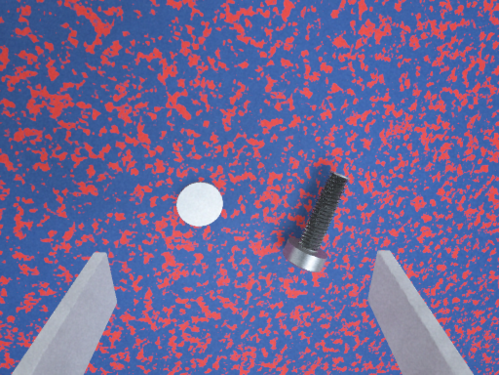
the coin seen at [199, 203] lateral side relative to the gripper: Left.
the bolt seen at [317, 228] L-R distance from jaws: Right 1.3 inches.
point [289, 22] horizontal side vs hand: Right.
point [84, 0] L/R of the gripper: Left.
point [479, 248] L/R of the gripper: Right.
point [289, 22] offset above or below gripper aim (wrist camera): Up 2.8 inches.
